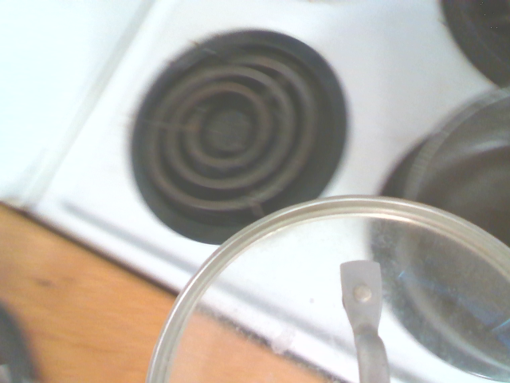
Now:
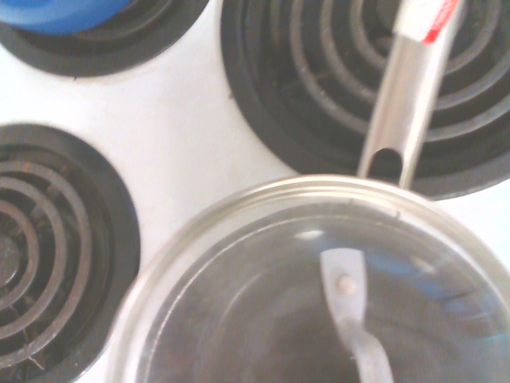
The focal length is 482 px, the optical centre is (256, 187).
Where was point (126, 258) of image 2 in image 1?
[340, 139]
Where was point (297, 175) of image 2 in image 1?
[498, 88]
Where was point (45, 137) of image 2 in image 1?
[279, 40]
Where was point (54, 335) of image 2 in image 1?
[280, 189]
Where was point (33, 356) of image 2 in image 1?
[258, 203]
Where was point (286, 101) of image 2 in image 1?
[493, 27]
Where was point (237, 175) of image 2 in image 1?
[442, 84]
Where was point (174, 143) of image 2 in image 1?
[388, 54]
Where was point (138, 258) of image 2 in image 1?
[350, 140]
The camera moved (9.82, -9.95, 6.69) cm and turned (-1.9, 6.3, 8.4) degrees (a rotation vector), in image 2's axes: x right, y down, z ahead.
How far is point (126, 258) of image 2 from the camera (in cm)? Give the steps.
Same point in image 1: (340, 139)
Lens distortion: small
Without the rotation = (340, 139) rotated by (1.9, -6.3, -8.4) degrees = (278, 116)
Parallax in x = 278 - 126 = 152 px
Pixels from centre = 278 - 256 = 22 px
Depth = (focal length * move right - pixels from centre * move ahead) / parallax = (482 * 9.82 - 22 * 6.69) / 152 = (4733.24 - 147.18) / 152 = 4586.06 / 152 = 30.2 cm
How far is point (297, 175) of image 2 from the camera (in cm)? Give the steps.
Same point in image 1: (498, 88)
Lens distortion: small
Without the rotation = (498, 88) rotated by (1.9, -6.3, -8.4) degrees = (420, 47)
Parallax in y = 47 - 175 = -128 px
Pixels from centre = 47 - 187 = -140 px
Depth = (focal length * move down - pixels from centre * move ahead) / parallax = (482 * (-9.95) - (-140) * 6.69) / (-128) = (-4795.9 - (-936.6)) / (-128) = -3859.3 / (-128) = 30.2 cm
